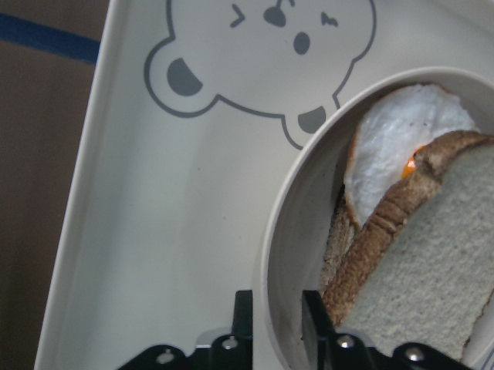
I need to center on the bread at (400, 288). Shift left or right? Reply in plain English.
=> To bring the tool in line with the bread at (400, 288), nudge it right.
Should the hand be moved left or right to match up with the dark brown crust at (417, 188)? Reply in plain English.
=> In this image, the dark brown crust at (417, 188) sits on the gripper's right.
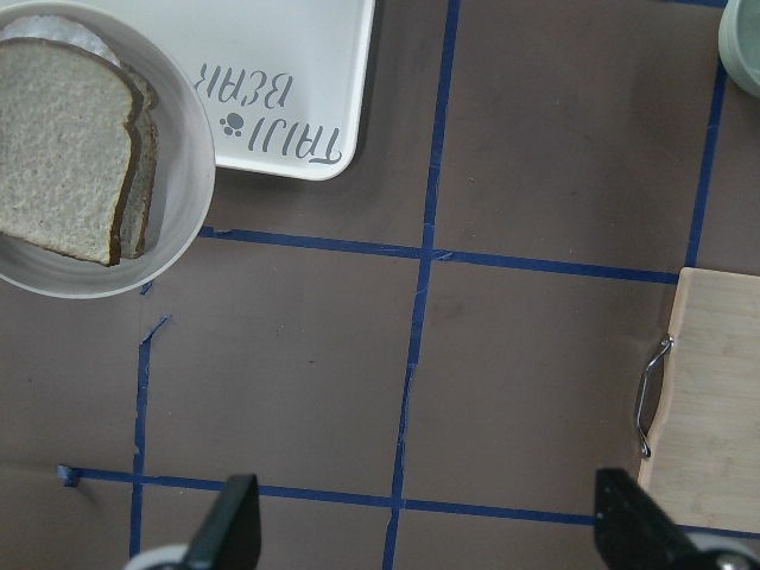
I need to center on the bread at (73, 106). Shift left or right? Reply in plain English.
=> To bring the tool in line with the bread at (73, 106), nudge it left.
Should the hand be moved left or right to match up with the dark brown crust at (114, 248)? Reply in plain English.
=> In this image, the dark brown crust at (114, 248) sits on the gripper's left.
